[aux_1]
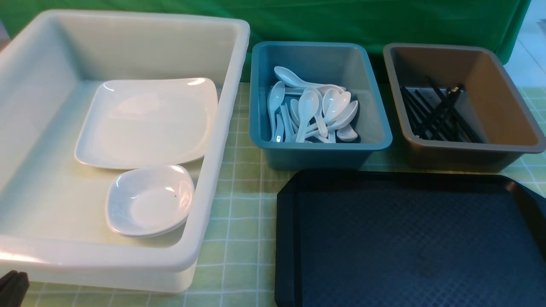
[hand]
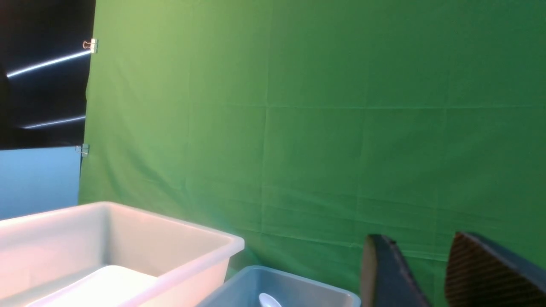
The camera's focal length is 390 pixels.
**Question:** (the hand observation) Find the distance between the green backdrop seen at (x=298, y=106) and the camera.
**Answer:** 71.0 cm.

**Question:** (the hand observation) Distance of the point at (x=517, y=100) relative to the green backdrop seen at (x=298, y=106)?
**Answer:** 34.3 cm.

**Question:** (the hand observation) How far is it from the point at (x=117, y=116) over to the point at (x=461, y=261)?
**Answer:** 91.8 cm.

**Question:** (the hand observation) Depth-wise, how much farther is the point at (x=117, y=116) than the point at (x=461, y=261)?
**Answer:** 80.2 cm.

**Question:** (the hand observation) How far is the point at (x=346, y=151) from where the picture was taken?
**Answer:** 67.8 cm.

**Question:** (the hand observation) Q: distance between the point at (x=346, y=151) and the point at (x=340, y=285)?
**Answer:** 24.4 cm.

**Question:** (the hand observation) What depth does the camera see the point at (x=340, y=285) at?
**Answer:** 70.3 cm.

